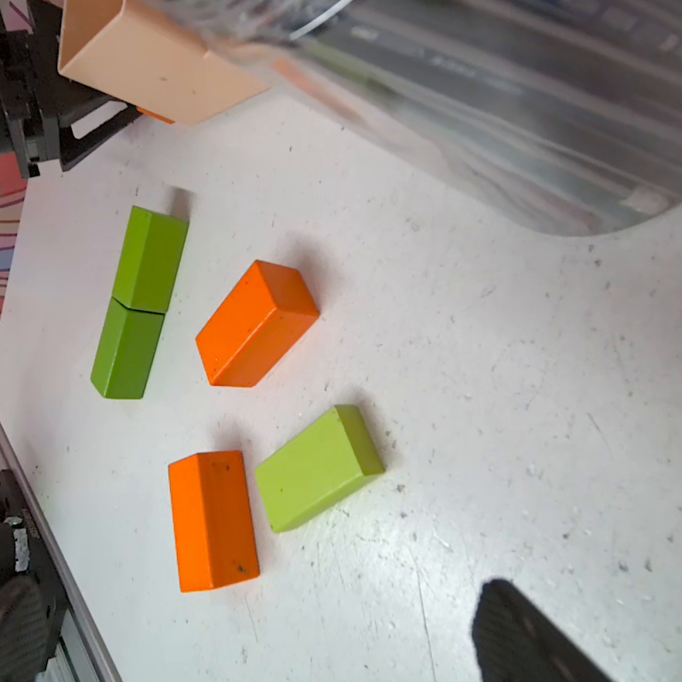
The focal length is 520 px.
Okay, and how long is the orange block located at column 265, row 315? Answer in millimetres. Tell me briefly.
close to 67 mm
The light green block located at column 326, row 462 — depth? Answer in millimetres. Answer in a sentence.
It's roughly 220 mm from the lens.
gripper aperture needed for the orange block located at column 265, row 315? Answer in millimetres. Tell me briefly.
39 mm or so.
Measure the straight-line distance from the orange block located at column 265, row 315 to the light green block located at column 326, row 462. Answer in millimetres. Tell me briefly.
Approximately 66 mm.
